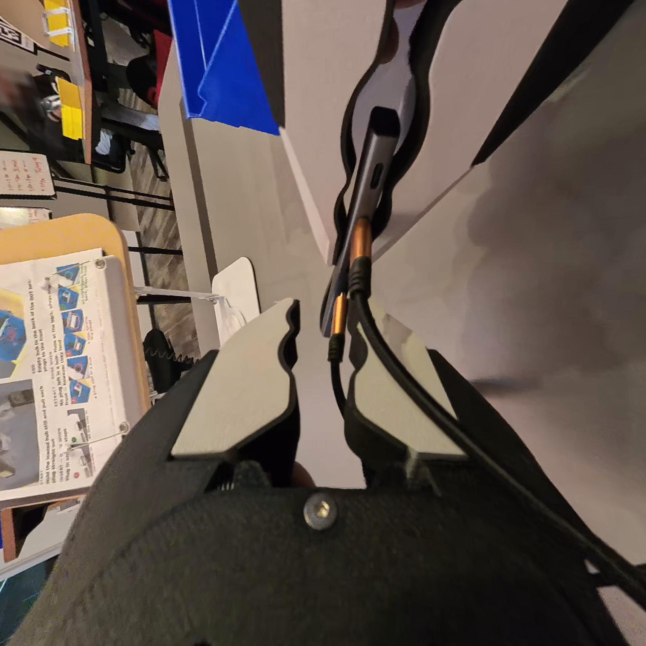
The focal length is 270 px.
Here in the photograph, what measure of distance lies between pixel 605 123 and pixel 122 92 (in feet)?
17.143

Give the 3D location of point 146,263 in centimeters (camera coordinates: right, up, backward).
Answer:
(-274.0, 92.9, -421.6)

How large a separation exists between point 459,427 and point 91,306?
1.334 ft

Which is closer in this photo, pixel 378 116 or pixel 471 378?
pixel 378 116

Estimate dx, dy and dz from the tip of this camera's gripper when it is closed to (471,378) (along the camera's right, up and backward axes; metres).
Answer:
(0.105, -0.050, -0.050)

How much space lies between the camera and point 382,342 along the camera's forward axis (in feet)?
0.276

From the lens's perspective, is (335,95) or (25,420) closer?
(335,95)

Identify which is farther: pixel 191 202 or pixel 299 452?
pixel 191 202

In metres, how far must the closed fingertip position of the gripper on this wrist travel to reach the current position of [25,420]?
0.423

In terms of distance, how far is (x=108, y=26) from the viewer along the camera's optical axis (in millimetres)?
2298

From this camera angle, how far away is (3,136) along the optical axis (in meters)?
4.350

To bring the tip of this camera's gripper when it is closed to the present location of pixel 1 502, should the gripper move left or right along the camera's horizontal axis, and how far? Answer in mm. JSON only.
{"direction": "left", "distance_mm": 381}

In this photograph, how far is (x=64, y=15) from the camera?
1.724 meters

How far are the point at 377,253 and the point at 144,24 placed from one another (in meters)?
3.612

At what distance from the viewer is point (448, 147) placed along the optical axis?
3.33 inches

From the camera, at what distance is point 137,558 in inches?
1.71

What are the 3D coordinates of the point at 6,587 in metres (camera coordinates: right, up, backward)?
(-3.751, -3.136, -3.212)

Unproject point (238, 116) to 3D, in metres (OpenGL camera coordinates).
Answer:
(-0.086, 0.210, -0.276)

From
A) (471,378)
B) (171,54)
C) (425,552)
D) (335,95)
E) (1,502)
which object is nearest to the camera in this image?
(425,552)

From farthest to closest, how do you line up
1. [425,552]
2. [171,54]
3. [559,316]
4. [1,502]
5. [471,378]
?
[171,54] → [1,502] → [471,378] → [559,316] → [425,552]

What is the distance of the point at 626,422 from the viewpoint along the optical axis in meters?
0.139

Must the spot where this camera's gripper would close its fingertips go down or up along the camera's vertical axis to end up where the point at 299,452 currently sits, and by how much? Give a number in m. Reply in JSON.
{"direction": "down", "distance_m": 0.186}

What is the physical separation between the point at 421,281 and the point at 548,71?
0.487 feet

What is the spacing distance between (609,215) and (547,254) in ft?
0.093

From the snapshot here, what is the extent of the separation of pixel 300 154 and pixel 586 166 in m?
0.153

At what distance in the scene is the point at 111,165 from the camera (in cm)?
254.4

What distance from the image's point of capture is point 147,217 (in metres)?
3.868
